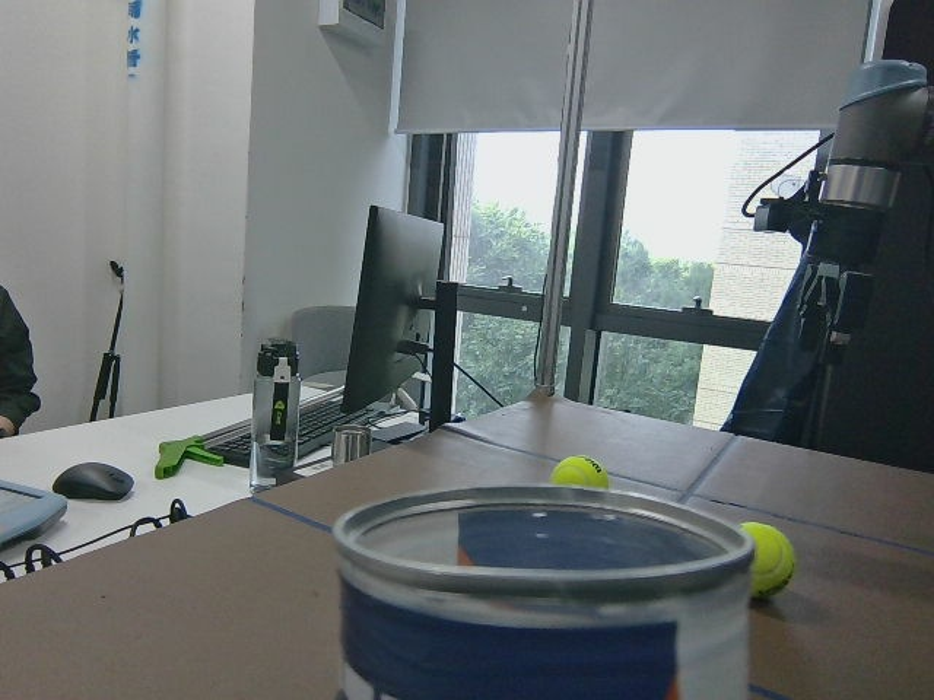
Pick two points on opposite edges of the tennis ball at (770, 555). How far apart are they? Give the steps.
Actual size ≈ 6.1 cm
Endpoints: (766, 523), (776, 593)
Apparent size = √((776 − 766)² + (593 − 523)²) = 71 px
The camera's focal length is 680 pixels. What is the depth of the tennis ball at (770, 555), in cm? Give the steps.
Depth = focal length × actual size / apparent size = 680 × 6.1 / 71 = 58.4 cm
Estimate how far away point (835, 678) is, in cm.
51.1
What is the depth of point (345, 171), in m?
2.68
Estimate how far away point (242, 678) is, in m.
0.46
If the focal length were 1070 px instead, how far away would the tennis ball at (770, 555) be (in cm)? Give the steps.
Depth = focal length × actual size / apparent size = 1070 × 6.1 / 71 = 91.9 cm
